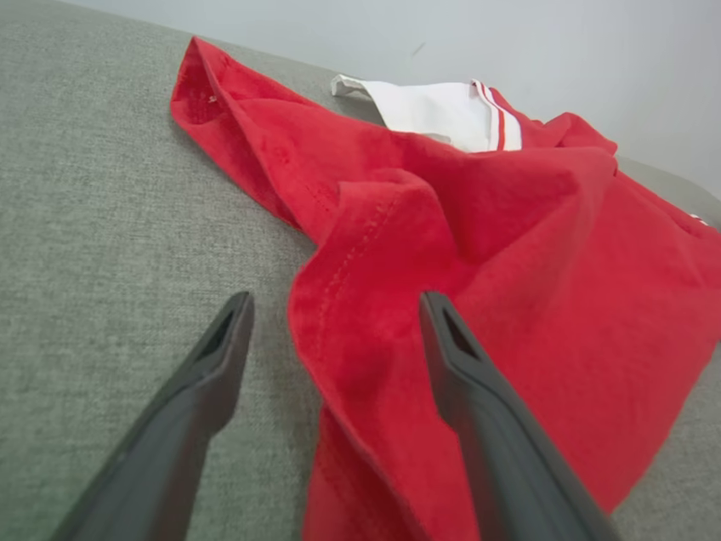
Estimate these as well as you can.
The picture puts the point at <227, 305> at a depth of 0.096 m.
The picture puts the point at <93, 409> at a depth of 0.094 m.
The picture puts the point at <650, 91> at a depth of 0.631 m.
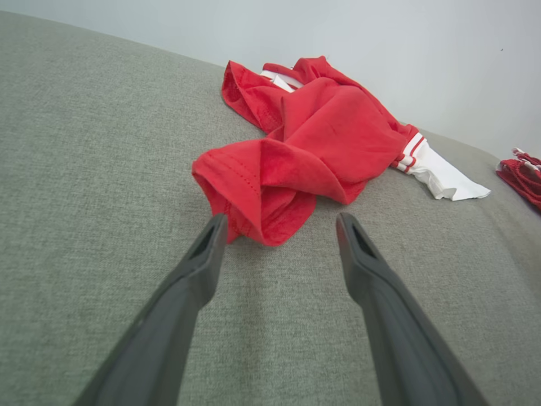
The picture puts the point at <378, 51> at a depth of 0.578 m.
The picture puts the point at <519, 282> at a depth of 0.252 m.
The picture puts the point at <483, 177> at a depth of 0.409 m.
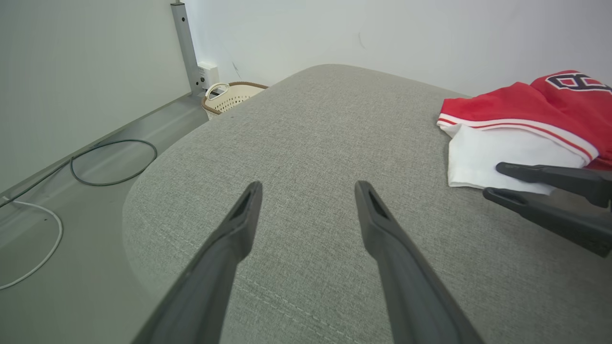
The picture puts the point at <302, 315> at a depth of 0.163 m.
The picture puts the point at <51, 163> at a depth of 0.562 m.
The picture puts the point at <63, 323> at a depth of 0.394 m.
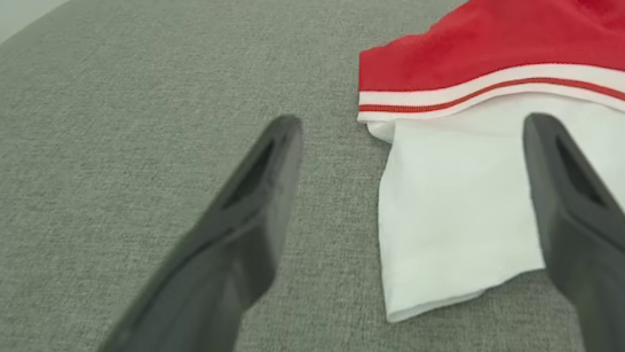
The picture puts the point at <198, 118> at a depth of 0.286 m.
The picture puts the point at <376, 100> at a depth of 0.259 m.
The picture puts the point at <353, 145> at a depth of 0.260 m.
